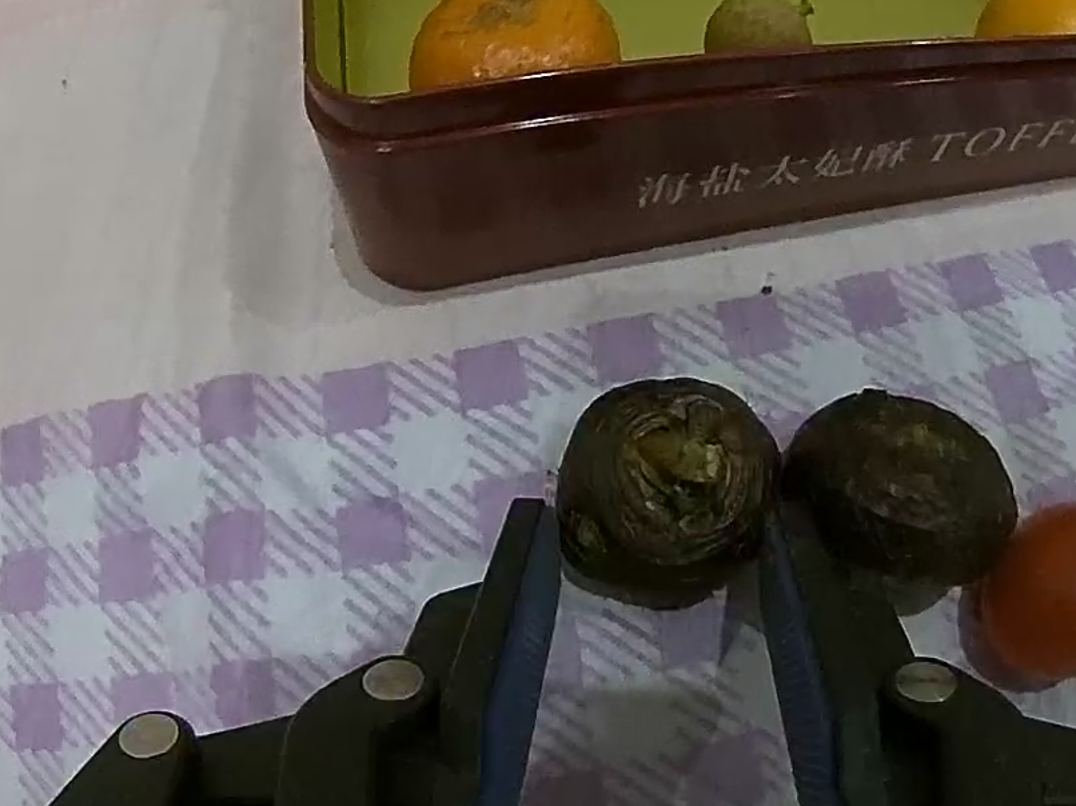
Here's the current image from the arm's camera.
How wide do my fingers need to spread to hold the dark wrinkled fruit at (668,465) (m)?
Maybe 0.031 metres.
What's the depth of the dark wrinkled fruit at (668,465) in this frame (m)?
It's roughly 0.117 metres from the lens.
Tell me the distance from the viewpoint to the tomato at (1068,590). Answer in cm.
Roughly 11.4 centimetres.
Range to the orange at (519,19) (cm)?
Estimated at 14.5 centimetres.
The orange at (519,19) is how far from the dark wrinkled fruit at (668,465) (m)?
My estimate is 0.086 metres.
